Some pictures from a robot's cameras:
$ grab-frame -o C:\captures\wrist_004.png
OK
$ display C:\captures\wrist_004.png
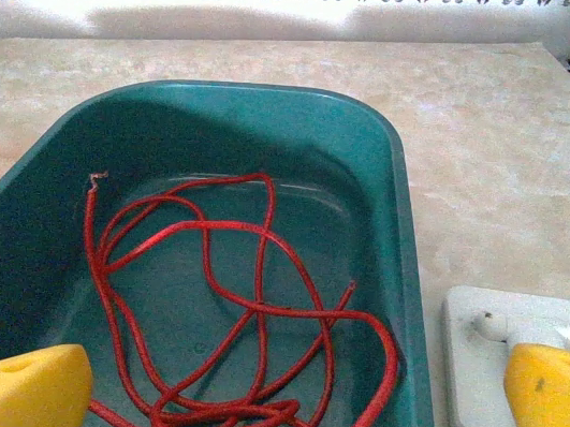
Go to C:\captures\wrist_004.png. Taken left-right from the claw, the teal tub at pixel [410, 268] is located 37 mm to the right.
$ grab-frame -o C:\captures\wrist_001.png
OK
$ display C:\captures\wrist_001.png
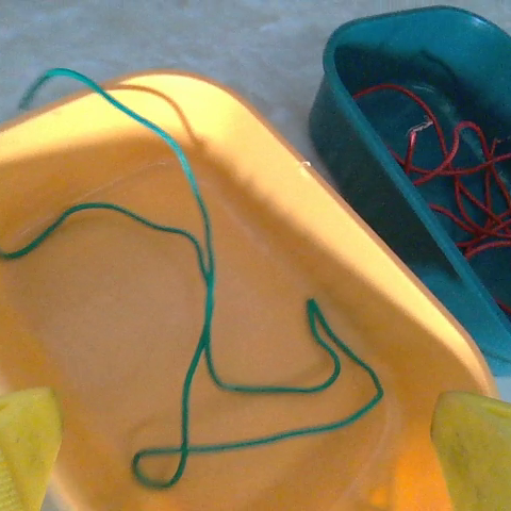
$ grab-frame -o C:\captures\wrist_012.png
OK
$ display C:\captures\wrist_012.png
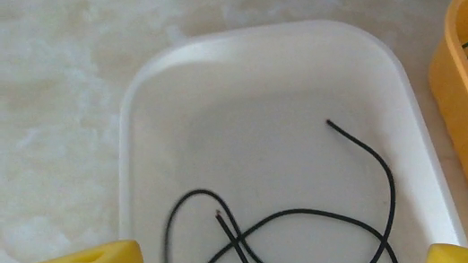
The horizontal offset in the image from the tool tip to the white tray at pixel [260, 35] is 15 mm to the left.
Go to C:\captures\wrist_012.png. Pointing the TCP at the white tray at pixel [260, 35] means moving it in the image up.
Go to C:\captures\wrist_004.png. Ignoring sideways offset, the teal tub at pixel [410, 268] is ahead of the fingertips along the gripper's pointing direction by 49 mm.
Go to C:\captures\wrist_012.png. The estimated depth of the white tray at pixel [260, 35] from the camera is 216 mm.
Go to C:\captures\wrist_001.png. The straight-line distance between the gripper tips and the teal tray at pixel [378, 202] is 181 mm.
